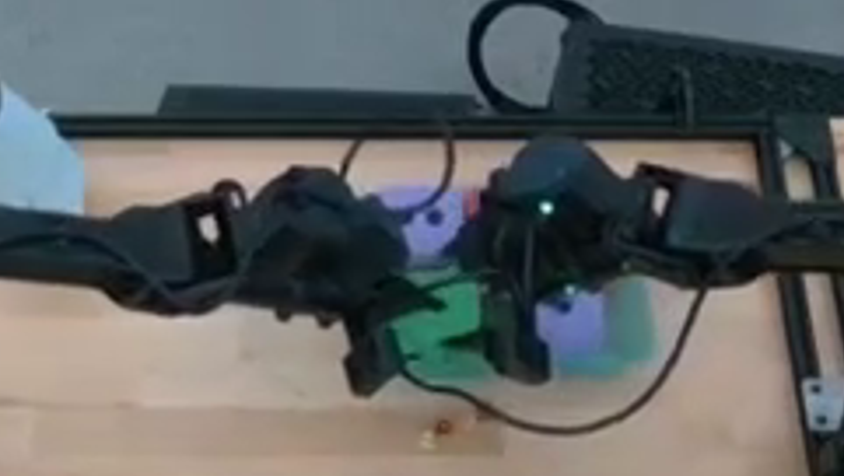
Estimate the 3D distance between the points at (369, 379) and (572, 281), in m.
0.178
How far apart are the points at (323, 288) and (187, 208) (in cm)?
12.6
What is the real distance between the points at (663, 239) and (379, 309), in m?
0.229
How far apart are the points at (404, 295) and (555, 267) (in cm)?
13.3
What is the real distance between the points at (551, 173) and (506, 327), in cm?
14.0
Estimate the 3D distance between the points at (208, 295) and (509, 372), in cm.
24.7
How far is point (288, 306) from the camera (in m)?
0.875
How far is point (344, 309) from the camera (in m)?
0.898
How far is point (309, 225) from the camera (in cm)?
78.3
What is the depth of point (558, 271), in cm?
86.8
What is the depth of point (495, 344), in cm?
88.2
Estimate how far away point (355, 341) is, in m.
0.881
